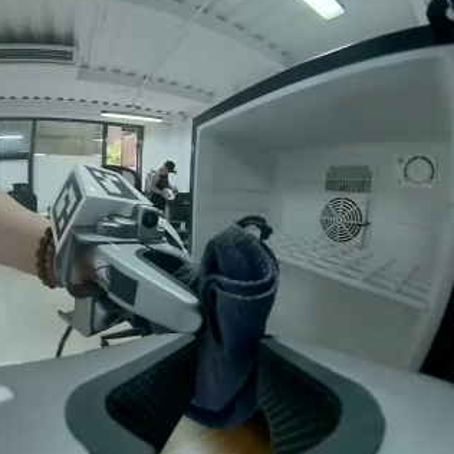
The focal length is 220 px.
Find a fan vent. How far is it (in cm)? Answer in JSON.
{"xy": [344, 223], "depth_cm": 36.0}
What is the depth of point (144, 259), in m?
0.17
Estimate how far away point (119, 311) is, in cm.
18.1
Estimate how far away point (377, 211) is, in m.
0.32
